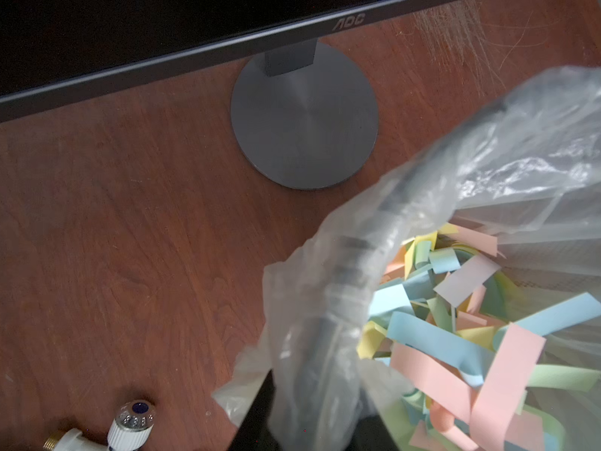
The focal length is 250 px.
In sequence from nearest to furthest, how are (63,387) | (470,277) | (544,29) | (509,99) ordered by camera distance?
(509,99), (470,277), (63,387), (544,29)

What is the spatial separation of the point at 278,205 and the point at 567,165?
0.264 metres

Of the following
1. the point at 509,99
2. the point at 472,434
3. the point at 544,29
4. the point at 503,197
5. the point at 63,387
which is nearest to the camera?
the point at 509,99

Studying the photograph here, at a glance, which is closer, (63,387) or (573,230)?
(573,230)

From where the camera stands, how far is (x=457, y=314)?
0.181m

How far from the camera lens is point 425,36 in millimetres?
366

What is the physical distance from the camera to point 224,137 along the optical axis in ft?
1.070

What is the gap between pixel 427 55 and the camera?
0.362m

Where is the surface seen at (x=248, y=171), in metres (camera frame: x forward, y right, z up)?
(0.323, -0.065, 0.063)

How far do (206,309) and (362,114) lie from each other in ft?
0.991

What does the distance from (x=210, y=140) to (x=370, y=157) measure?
0.208 meters

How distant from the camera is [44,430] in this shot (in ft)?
0.901

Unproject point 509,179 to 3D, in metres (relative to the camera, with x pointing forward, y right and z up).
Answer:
(0.096, 0.084, 0.017)

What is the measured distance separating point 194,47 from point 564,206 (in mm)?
203

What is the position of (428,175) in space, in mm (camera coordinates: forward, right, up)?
(64, 33, 12)

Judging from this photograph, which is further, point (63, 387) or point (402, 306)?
point (63, 387)

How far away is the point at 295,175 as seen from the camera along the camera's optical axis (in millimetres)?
321

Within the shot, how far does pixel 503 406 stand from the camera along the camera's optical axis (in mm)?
134

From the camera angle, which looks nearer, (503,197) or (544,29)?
(503,197)

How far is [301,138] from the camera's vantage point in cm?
32.7

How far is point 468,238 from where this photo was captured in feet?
0.621

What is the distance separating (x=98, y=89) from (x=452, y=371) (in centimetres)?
25.2

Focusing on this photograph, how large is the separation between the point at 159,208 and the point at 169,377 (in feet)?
0.592
